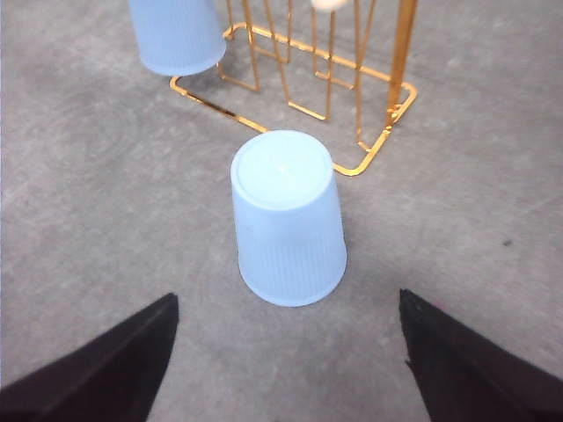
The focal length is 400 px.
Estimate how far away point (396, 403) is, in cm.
24.9
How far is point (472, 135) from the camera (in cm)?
35.9
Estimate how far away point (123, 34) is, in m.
0.474
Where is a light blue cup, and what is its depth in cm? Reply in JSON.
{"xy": [288, 220], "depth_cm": 21.3}
